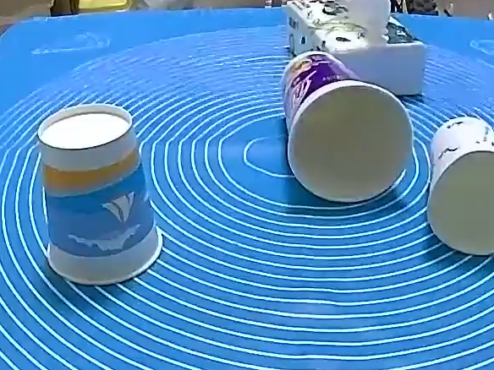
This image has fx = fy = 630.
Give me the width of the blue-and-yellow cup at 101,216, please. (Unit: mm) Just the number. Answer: 56
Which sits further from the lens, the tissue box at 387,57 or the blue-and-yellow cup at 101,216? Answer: tissue box
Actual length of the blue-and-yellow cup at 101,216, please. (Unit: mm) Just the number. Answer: 102
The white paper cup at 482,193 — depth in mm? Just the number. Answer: 329
